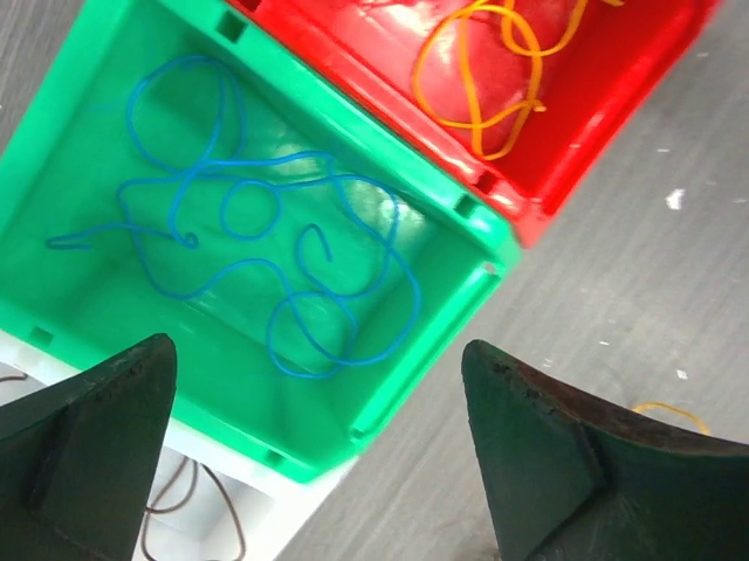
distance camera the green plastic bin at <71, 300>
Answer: Maybe 17.8 cm.
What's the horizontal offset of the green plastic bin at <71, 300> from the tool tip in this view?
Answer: 8.7 cm left, roughly.
